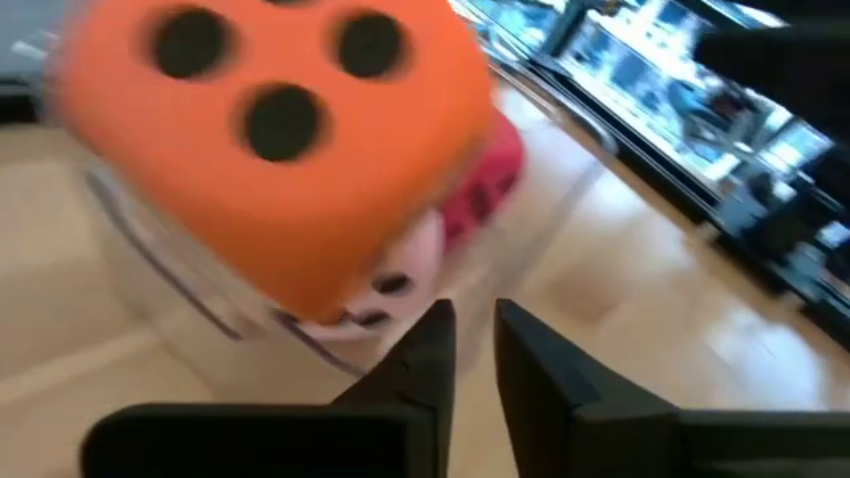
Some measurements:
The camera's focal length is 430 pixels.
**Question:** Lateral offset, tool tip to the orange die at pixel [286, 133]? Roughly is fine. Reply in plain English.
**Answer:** Close to 4 cm left.

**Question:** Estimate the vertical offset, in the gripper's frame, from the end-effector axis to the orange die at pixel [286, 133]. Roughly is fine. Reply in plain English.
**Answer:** Offset is 5 cm up.

